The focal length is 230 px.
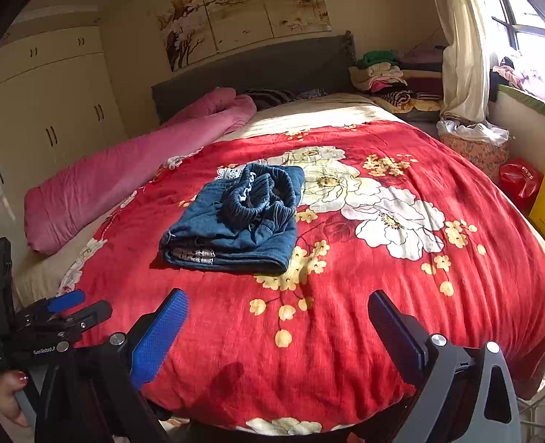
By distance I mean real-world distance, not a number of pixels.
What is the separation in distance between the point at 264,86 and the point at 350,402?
2.202 metres

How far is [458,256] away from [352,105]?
114.1 centimetres

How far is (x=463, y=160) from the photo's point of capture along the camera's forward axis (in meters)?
0.340

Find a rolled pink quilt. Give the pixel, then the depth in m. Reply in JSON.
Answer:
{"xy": [133, 171], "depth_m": 0.686}

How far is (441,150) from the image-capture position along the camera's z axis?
16.12 inches

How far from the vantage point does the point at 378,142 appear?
0.505 m

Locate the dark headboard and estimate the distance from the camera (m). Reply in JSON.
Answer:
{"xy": [262, 72], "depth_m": 1.790}

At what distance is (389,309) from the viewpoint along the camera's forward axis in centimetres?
8.7

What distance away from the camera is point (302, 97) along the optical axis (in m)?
1.718

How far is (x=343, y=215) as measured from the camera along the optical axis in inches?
11.52

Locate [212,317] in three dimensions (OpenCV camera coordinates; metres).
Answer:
(-0.066, 0.103, 0.221)

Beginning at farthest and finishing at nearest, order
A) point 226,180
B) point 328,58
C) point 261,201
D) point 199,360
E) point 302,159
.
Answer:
point 328,58, point 302,159, point 226,180, point 261,201, point 199,360

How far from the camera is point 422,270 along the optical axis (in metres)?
0.198

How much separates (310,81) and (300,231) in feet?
6.490

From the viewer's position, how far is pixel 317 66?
5.538ft

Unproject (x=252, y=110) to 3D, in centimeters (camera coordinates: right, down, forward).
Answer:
(-14.4, -77.2, 143.1)

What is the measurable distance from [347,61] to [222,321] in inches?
88.80

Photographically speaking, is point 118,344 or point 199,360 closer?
point 118,344

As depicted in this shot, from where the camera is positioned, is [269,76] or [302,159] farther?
[269,76]
